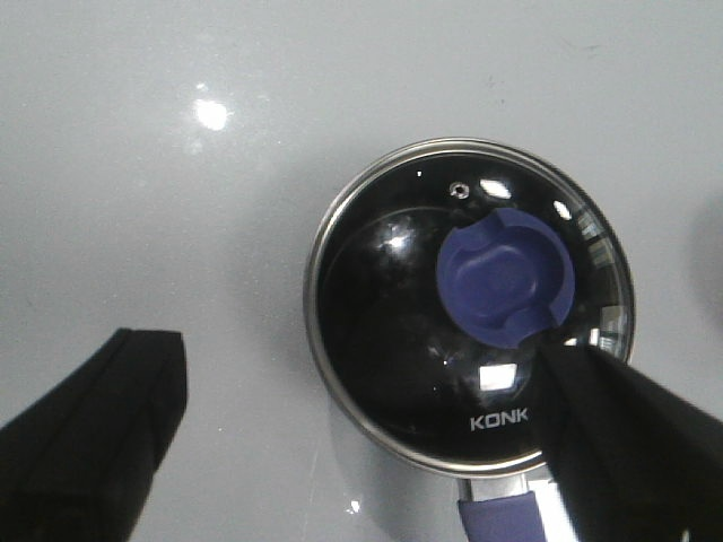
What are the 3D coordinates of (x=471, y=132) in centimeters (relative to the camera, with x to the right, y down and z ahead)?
(7.9, -8.2, 40.0)

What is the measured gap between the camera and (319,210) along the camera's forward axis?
0.38 metres

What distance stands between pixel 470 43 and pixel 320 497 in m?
0.33

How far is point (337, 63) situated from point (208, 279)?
0.18 metres

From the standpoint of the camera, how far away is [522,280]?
0.24m

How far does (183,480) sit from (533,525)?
0.645ft

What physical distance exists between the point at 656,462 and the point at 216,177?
0.34 m

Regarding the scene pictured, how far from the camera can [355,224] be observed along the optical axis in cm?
28.4

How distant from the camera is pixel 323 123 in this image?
390 millimetres

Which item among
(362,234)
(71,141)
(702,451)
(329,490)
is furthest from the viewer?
(71,141)

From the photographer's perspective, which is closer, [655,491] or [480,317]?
[655,491]

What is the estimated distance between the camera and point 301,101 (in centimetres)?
39.2

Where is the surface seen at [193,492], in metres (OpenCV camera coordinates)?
(-0.099, 0.145, 0.327)

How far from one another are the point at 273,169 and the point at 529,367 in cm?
21.2

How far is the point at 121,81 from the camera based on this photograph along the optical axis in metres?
0.38

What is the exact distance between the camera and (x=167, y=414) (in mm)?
96

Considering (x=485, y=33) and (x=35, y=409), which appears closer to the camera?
(x=35, y=409)

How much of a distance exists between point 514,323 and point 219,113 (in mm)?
253

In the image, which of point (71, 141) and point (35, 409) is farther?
point (71, 141)

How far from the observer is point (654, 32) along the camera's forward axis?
1.456 feet

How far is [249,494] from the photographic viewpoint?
13.02 inches

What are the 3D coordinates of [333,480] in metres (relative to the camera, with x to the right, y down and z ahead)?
(-0.017, 0.142, 0.338)

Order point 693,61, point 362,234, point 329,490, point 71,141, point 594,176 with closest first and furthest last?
point 362,234
point 329,490
point 71,141
point 594,176
point 693,61
